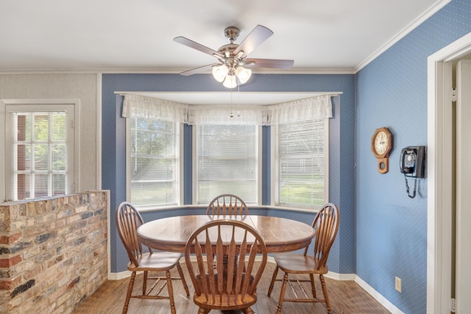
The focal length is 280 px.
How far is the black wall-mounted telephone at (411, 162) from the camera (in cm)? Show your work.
Edges: (412, 146), (412, 177)
Real size across the view: about 24.1 cm
Size in pixels = 177 - 146 = 31 px
Distance from the camera = focal length * real size / size in pixels = 280 * 24.1 / 31 = 217.7 cm
